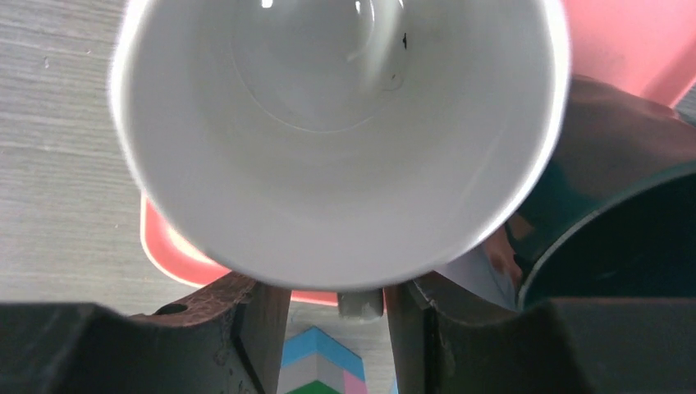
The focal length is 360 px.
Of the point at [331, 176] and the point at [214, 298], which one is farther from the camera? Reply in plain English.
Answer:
the point at [331, 176]
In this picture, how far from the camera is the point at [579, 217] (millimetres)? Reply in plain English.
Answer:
That's 97mm.
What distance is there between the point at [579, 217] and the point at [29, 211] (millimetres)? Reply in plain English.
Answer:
Around 235mm.
